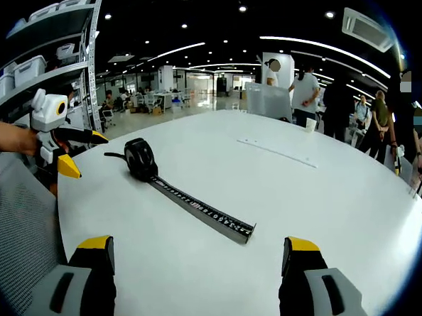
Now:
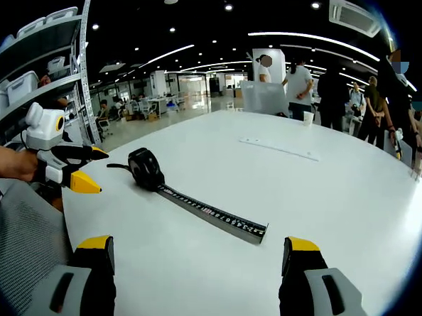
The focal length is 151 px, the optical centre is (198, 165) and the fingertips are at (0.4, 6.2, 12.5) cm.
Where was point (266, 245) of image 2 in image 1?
[252, 245]
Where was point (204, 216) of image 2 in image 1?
[193, 210]
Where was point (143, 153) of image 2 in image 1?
[139, 143]
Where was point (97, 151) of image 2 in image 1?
[97, 136]
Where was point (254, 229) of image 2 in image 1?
[240, 228]
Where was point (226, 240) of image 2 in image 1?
[214, 237]
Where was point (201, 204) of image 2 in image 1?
[190, 198]
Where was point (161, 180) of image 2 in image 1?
[155, 171]
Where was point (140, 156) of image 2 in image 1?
[135, 146]
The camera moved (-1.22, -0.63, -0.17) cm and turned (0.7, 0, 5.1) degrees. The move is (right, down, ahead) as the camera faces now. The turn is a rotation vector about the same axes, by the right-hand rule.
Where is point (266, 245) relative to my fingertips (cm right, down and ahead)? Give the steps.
Match in image 1: (252, 245)
Lens distortion: too large to triangulate
Depth ≈ 17.9 cm
Right of the camera ≈ 9.8 cm
Down from the camera ≈ 11.5 cm
From the fingertips = (right, down, depth) − fingertips = (9.8, 11.5, 17.9) − (0.4, 6.2, 12.5) = (9.4, 5.3, 5.4) cm
Would closing now pinch that exact spot? no
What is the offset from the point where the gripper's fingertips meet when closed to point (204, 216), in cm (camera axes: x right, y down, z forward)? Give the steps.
Match in image 1: (193, 210)
Lens distortion: small
Corrected for the turn = (193, 210) rotated by (-0.7, 0, -5.1) degrees = (197, 212)
Disparity in x = 197 − 204 = -7 px, too small to triangulate
Depth ≈ 23.4 cm
Right of the camera ≈ 1.0 cm
Down from the camera ≈ 8.2 cm
From the fingertips = (right, down, depth) − fingertips = (1.0, 8.2, 23.4) − (0.4, 6.2, 12.5) = (0.6, 2.0, 10.9) cm
Would closing now pinch that exact spot? no
